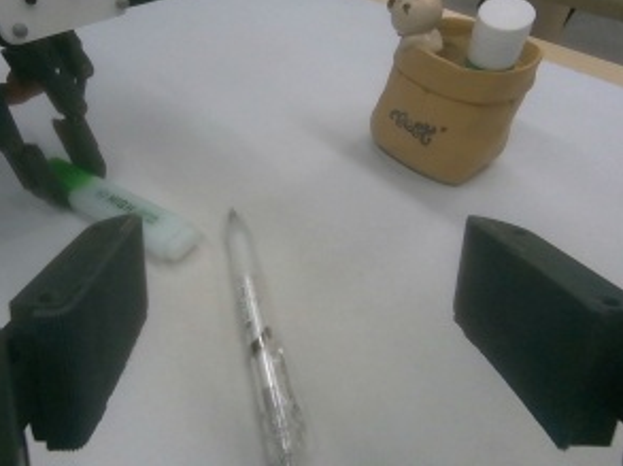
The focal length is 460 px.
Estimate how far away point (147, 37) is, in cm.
45.6
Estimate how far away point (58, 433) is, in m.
0.069
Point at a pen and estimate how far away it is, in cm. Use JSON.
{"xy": [262, 328], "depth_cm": 20.3}
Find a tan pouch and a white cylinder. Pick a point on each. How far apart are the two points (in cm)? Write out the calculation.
Tan pouch: pixel (451, 113), depth ≈ 25.8 cm
White cylinder: pixel (500, 30), depth ≈ 22.0 cm
Offset across the image ≈ 3.3 cm
Depth offset = 25.8 - 22.0 = 3.8 cm
Distance = sqrt(offset across the image^2 + depth offset^2) = sqrt(3.3^2 + 3.8^2) = 5.0 cm
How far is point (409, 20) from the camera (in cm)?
25.3
